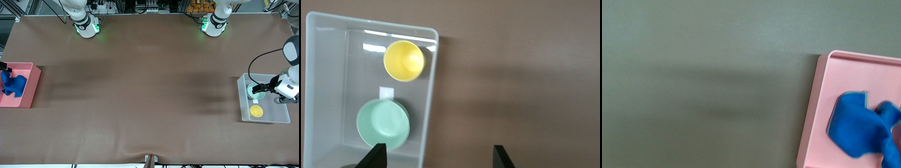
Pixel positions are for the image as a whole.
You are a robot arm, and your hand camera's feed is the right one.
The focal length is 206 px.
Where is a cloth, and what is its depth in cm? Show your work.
Pixel: (863, 131)
Opposite edges: (857, 158), (891, 102)
Size in pixels = √((891 - 857)² + (158 - 102)²) = 66 px
True size ≈ 16.2 cm
Depth = focal length · true size / size in pixels = 206 · 16.2 / 66 = 50.6 cm
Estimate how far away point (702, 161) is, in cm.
59.1
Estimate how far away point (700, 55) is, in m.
0.52
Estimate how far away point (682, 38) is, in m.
0.52
